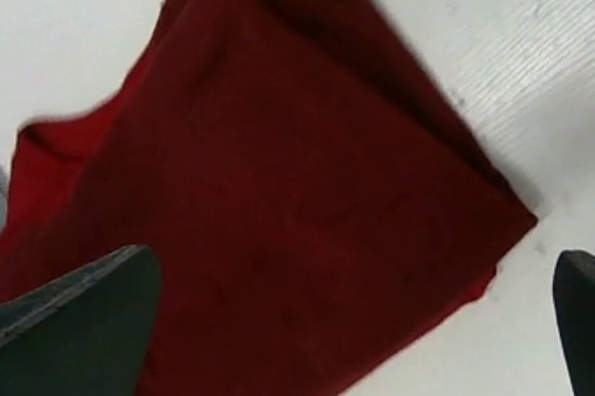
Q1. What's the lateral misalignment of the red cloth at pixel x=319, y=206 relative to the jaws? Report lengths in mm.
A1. left: 25

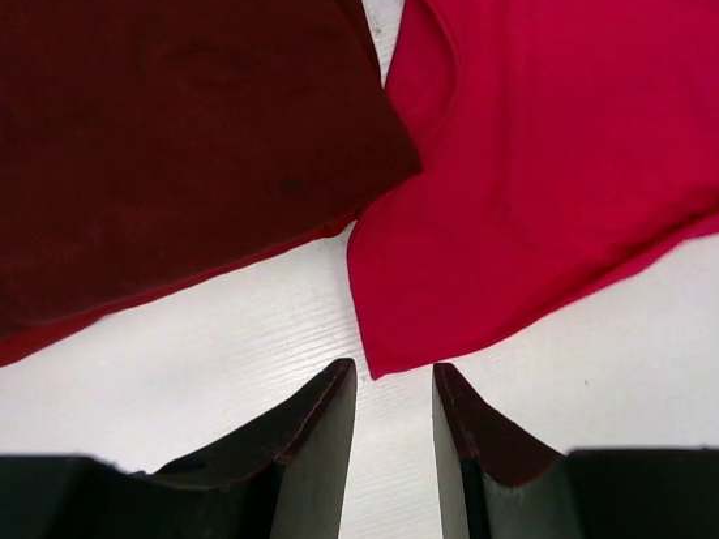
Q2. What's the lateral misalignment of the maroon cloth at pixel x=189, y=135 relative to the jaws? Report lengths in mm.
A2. left: 86

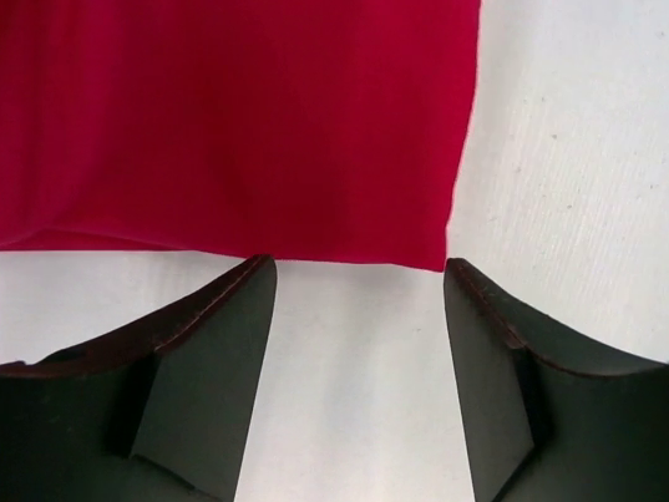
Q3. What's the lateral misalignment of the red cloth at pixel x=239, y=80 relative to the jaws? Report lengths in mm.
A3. left: 46

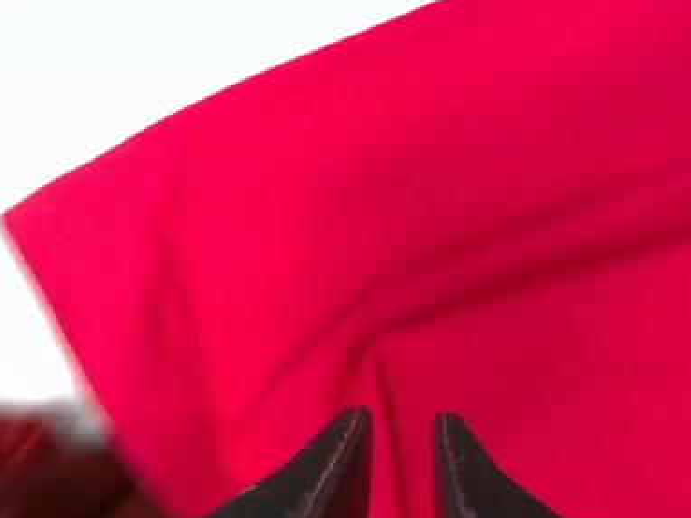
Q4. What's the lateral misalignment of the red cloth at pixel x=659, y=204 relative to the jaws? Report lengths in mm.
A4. right: 84

